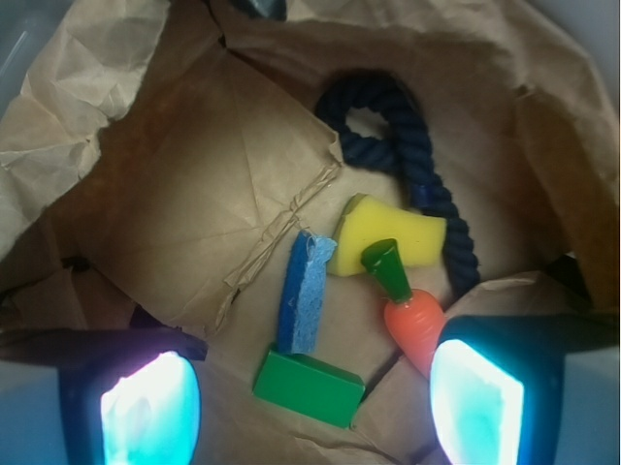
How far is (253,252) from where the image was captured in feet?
0.60

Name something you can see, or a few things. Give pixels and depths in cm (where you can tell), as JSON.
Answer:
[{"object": "orange carrot", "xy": [412, 328], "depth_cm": 16.0}, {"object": "blue sponge", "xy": [306, 294], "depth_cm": 16.5}, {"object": "green block", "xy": [310, 388], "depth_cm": 18.2}, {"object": "dark navy rope", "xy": [424, 189]}]

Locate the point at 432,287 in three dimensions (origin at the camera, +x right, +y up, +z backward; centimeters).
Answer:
(8.2, -3.0, -18.8)

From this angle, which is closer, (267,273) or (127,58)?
(127,58)

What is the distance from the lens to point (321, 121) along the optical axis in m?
0.17

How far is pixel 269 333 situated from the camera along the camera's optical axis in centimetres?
19.0

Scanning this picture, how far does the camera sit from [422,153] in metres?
0.16

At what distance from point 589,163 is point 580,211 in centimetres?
2.6

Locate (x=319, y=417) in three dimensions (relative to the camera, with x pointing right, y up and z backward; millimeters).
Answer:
(14, -105, -183)

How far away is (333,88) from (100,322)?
0.18 metres

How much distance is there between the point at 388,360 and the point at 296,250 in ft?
0.30

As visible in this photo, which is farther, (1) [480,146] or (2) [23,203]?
(1) [480,146]

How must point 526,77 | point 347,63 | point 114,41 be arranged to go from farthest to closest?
point 347,63, point 526,77, point 114,41

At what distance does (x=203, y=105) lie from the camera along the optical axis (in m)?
0.18

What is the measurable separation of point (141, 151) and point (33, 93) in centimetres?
9.9

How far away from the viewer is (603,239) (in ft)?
0.37

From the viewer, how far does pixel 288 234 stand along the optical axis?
0.19m

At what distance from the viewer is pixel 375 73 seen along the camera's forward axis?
15.6 centimetres
